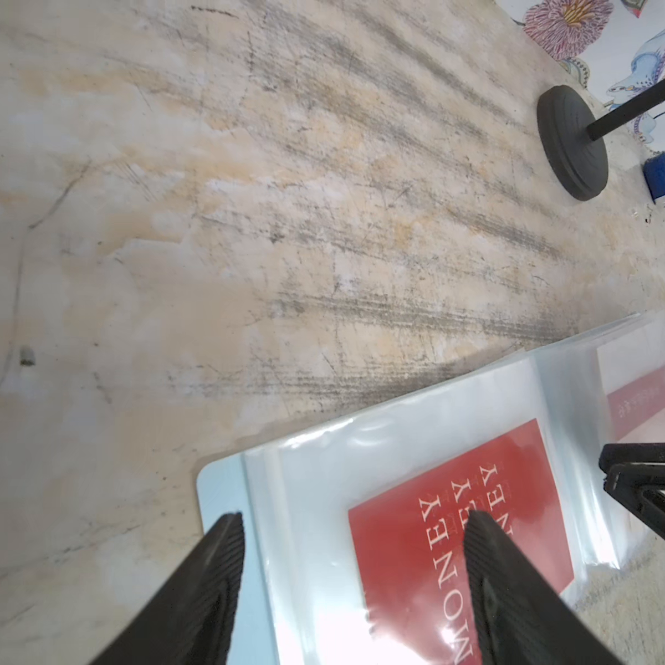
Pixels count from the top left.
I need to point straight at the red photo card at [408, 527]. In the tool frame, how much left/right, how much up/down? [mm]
It's 23 millimetres right and 63 millimetres down in the gripper's frame.

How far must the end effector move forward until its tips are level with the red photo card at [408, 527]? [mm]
Approx. 48 millimetres.

